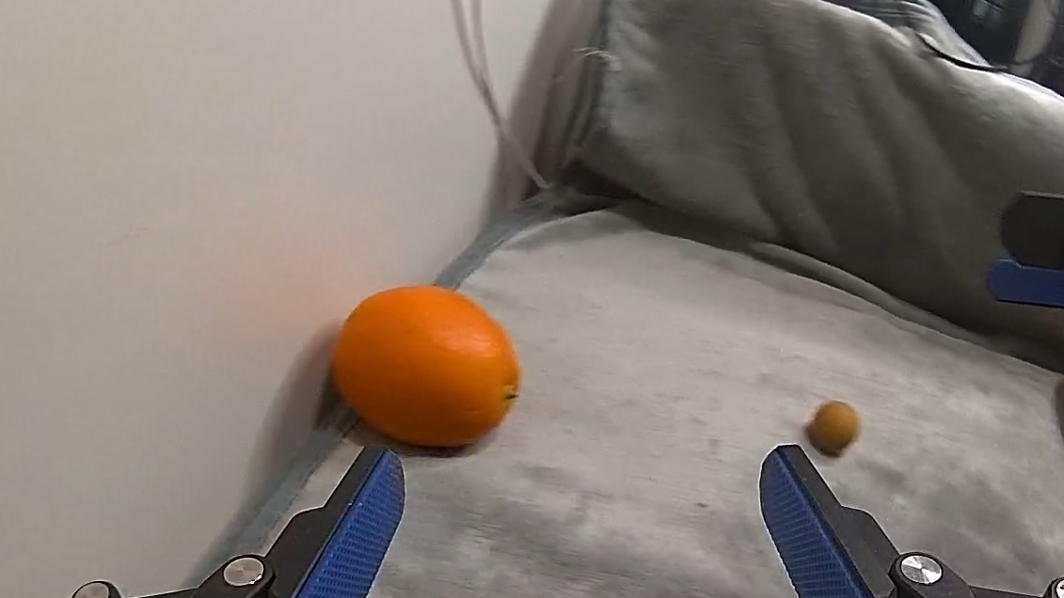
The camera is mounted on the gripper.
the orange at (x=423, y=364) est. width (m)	0.07
